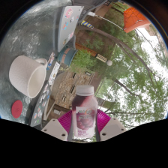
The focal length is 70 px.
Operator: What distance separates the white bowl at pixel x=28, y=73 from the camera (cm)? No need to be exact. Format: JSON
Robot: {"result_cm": 10}
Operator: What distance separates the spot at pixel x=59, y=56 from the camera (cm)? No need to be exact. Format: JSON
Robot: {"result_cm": 43}
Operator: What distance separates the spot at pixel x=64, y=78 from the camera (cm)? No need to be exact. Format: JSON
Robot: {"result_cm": 313}
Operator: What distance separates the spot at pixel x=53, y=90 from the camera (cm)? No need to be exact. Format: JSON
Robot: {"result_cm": 320}
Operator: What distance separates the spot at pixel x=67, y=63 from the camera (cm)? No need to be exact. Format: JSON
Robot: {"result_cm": 46}
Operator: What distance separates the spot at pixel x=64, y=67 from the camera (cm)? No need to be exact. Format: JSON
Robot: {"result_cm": 51}
